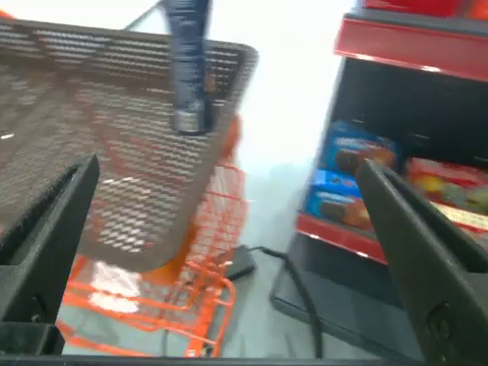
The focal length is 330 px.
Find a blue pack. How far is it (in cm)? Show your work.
Location: (354, 145)
Edge pixels: (325, 143), (398, 161)
Size in pixels = sqrt((398 - 325)**2 + (161 - 143)**2) = 75 px
Actual size ~ 13.4 cm
Depth = focal length * actual size / size in pixels = 330 * 13.4 / 75 = 59.0 cm
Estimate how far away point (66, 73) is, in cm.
56.9
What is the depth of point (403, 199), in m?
0.099
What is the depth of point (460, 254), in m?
0.083
